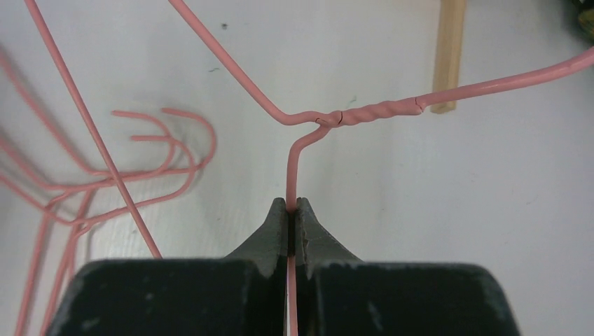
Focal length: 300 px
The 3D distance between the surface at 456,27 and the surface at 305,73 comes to 0.172 m.
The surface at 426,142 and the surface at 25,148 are 0.367 m apart.
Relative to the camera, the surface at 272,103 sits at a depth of 0.285 m.
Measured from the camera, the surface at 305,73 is 0.298 m away.
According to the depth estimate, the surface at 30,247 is 0.238 m from the camera.
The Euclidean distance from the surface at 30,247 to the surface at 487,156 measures 0.444 m.
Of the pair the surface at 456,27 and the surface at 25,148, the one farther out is the surface at 456,27.
